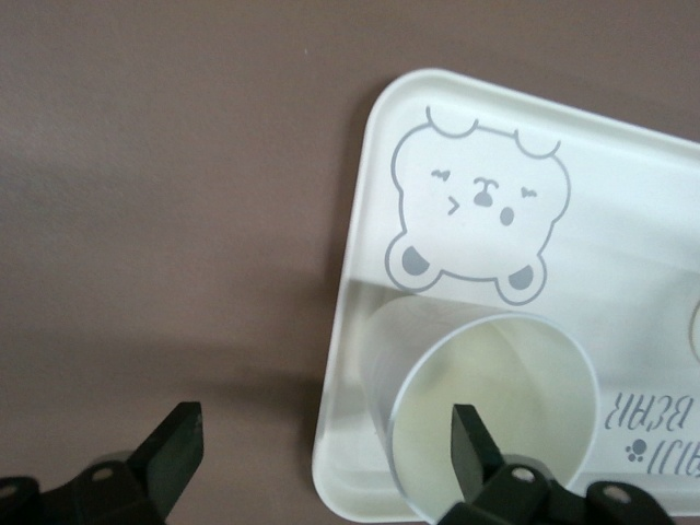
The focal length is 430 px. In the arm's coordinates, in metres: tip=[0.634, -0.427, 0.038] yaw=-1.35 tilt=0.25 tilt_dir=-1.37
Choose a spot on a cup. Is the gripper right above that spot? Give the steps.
Cup: at (536, 388)
Going straight down, the gripper lands at: (309, 386)
Offset right in the image ≈ 0.096 m
Offset up in the image ≈ 0.004 m
Image right, in the arm's axes = (cos(yaw), sin(yaw)) = (cos(-1.35), sin(-1.35)) = (0.219, -0.976)
Image up, in the arm's axes = (-sin(yaw), cos(yaw)) = (0.976, 0.219)
Move = offset right * image right + offset up * image up = 0.096 * (0.219, -0.976) + 0.004 * (0.976, 0.219) = (0.025, -0.093) m
Goal = tip + move = (0.634, -0.427) + (0.025, -0.093) = (0.659, -0.520) m
Distance to move = sqrt(0.025^2 + (-0.093)^2) = 0.096 m
Lined up (within 0.02 m)? 0.096 >= 0.02, so no
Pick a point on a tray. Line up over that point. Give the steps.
Tray: at (501, 197)
Going straight down, the gripper lands at: (309, 386)
Offset right in the image ≈ 0.101 m
Offset up in the image ≈ 0.092 m
Image right, in the arm's axes = (cos(yaw), sin(yaw)) = (cos(-1.35), sin(-1.35)) = (0.219, -0.976)
Image up, in the arm's axes = (-sin(yaw), cos(yaw)) = (0.976, 0.219)
Move = offset right * image right + offset up * image up = 0.101 * (0.219, -0.976) + 0.092 * (0.976, 0.219) = (0.112, -0.078) m
Goal = tip + move = (0.634, -0.427) + (0.112, -0.078) = (0.746, -0.505) m
Distance to move = sqrt(0.112^2 + (-0.078)^2) = 0.136 m
Lined up before moving (within 0.02 m)? 0.136 >= 0.02, so no
